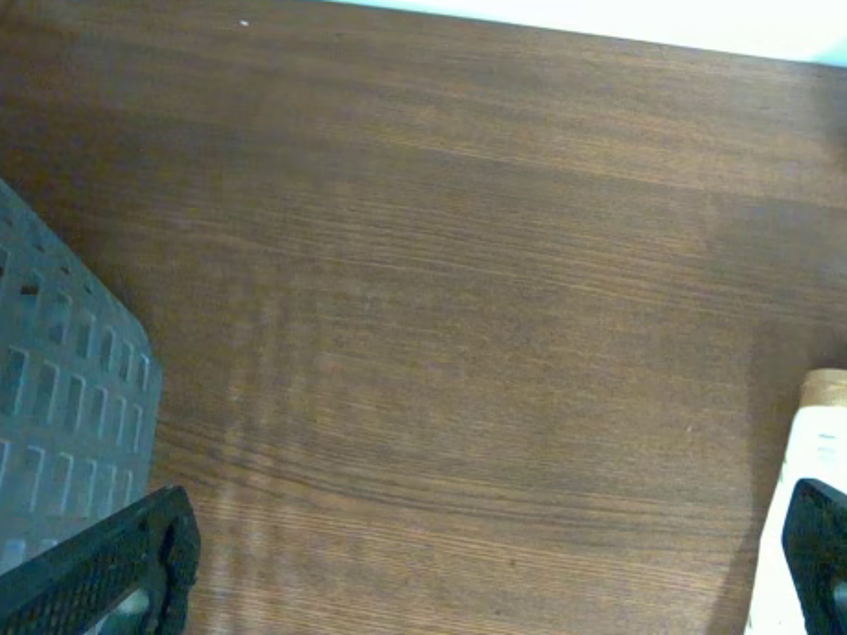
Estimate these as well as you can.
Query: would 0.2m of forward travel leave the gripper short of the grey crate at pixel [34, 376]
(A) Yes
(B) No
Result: B
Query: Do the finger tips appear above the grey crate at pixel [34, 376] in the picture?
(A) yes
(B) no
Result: B
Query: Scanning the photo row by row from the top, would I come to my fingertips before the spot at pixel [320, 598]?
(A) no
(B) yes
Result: B
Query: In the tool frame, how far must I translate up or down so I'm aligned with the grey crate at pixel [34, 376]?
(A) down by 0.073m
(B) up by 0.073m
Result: A
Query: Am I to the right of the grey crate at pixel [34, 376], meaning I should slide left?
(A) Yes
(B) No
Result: A
